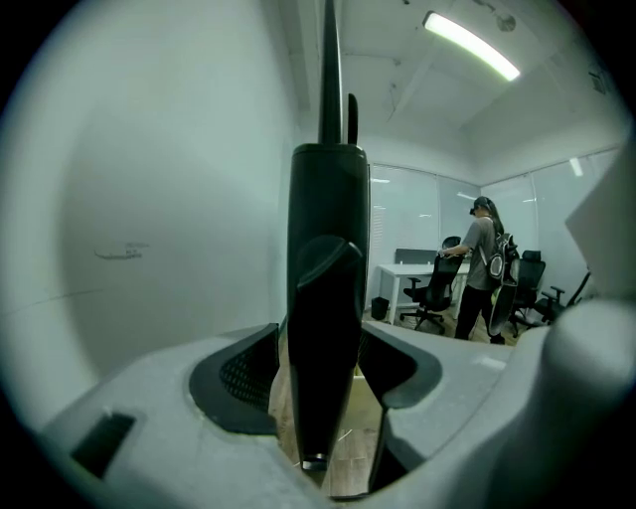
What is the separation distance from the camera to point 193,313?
43.8cm

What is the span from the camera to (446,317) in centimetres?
182.1

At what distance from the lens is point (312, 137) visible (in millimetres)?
2195

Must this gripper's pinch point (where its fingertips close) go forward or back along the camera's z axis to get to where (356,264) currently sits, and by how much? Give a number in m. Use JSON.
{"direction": "back", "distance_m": 0.041}

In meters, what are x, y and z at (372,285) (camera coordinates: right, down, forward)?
(0.857, 0.532, 2.307)

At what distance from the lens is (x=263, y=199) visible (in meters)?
1.058

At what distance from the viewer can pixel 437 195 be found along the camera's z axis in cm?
218.0

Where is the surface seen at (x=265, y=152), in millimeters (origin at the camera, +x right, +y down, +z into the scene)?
(-402, -762, 981)

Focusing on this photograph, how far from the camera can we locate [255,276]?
100.4 centimetres

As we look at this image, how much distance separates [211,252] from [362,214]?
67.4cm

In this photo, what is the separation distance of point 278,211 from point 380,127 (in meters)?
2.535

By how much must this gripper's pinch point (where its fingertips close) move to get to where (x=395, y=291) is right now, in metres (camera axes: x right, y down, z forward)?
(0.945, 0.435, 1.620)

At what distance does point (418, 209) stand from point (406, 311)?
5.630 feet

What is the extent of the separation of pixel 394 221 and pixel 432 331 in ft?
5.652

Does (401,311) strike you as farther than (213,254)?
Yes

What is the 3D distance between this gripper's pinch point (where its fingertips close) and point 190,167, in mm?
629

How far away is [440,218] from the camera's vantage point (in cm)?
220.3

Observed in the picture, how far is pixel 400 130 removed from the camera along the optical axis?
7.022 feet

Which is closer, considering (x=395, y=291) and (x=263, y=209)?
(x=263, y=209)

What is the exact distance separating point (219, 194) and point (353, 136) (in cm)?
61.8

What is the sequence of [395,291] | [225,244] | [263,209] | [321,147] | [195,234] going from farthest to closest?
[395,291] → [263,209] → [225,244] → [195,234] → [321,147]

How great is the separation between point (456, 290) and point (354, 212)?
330.6cm

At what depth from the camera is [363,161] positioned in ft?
0.227

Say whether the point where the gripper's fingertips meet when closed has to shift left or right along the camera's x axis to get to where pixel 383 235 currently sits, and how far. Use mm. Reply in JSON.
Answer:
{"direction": "right", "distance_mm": 1016}

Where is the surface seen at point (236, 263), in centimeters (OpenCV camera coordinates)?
(-44.7, 6.0, 74.9)

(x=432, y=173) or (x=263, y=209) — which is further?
(x=432, y=173)

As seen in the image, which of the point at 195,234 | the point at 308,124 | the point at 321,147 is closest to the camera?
the point at 321,147
